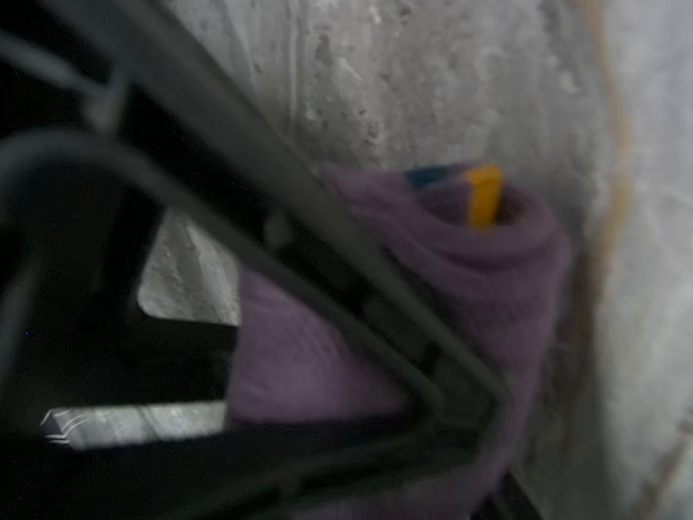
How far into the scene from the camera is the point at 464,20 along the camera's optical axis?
0.205 feet

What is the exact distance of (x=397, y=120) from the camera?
0.078 metres

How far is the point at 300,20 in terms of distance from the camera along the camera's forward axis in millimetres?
85

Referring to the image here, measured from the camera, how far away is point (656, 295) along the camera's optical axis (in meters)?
0.057

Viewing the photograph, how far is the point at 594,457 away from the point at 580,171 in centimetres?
5.7

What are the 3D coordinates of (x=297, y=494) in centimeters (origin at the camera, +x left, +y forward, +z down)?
(0.7, 5.7, 3.2)

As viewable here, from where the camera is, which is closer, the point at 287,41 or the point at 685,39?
the point at 685,39

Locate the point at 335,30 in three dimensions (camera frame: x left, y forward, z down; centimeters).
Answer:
(0.2, 8.0, -4.6)

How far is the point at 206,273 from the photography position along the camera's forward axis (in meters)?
0.151

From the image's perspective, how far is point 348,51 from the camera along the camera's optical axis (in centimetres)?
7.9

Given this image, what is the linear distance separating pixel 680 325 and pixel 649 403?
1.6 centimetres

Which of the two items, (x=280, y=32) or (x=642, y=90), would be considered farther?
(x=280, y=32)

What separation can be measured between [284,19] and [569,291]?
8.3 centimetres

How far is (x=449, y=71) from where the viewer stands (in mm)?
67

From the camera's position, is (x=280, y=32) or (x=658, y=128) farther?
(x=280, y=32)

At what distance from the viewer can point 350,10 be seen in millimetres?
76

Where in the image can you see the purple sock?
(499, 285)
